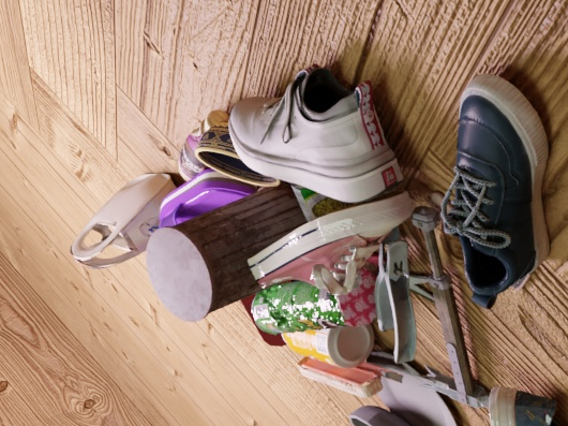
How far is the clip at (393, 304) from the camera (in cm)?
117.6
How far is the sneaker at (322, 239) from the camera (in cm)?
109.3
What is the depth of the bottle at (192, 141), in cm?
133.1
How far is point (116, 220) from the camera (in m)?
1.565
